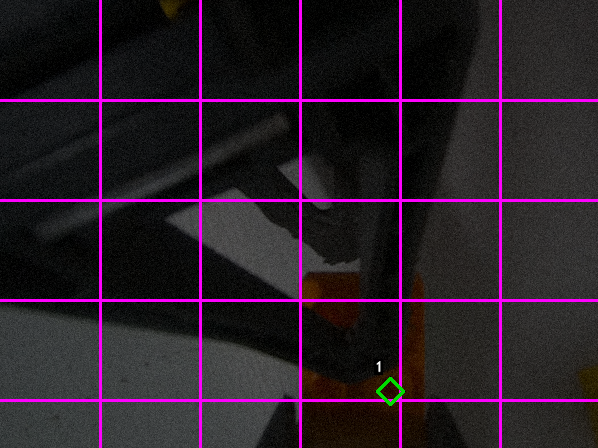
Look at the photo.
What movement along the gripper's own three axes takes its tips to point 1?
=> right: 0.8 cm / up: 0.7 cm / forward: 0.3 cm
